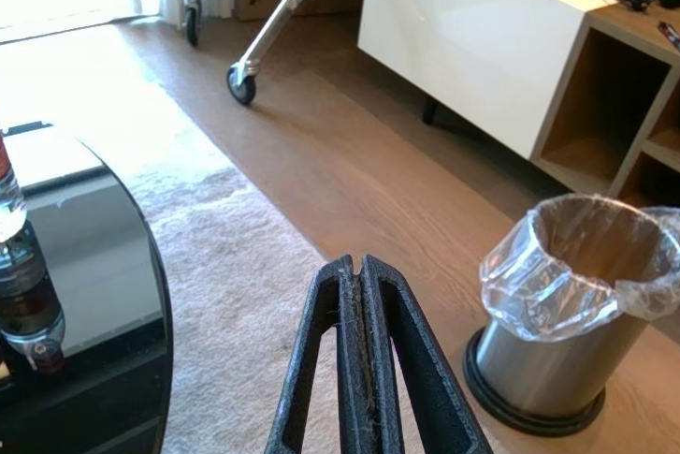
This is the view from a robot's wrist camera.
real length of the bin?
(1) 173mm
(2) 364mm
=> 2
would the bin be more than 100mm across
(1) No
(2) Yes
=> 2
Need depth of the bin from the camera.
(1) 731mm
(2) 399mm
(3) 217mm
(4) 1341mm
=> 1
